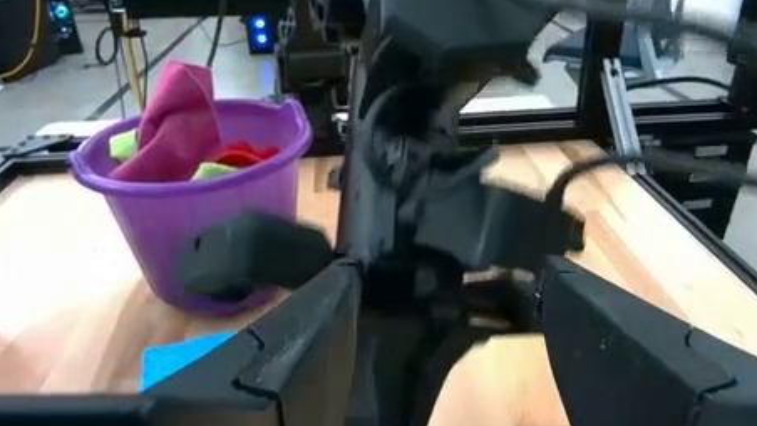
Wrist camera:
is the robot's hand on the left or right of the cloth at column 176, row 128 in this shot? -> right
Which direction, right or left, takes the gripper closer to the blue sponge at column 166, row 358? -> left
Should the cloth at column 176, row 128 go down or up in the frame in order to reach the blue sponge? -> down
